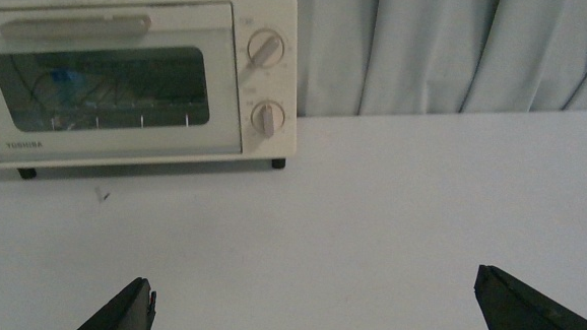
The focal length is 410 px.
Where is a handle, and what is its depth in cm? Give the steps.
Pixel: (129, 25)
Edge pixels: (0, 30), (149, 25)
Span in the image = √((149 - 0)² + (30 - 25)²) = 149 px
True span ≈ 16.1 cm
Depth = focal length · true span / span in the image = 410 · 16.1 / 149 = 44.3 cm
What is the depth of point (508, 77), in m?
0.640
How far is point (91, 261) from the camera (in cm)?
41.8
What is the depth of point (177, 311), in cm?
37.7
